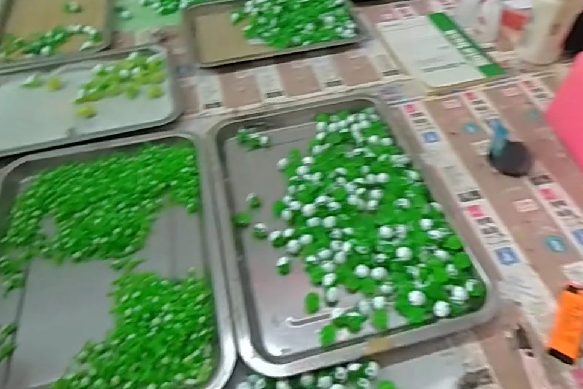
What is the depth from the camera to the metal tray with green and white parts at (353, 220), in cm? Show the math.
Opposite edges: (313, 104), (375, 354)
Physical size across the line of sight ≈ 30.8 cm
Apparent size = √((375 - 313)² + (354 - 104)²) = 258 px
Focal length ≈ 460 px
Distance = focal length · physical size / apparent size = 460 · 30.8 / 258 = 54.9 cm
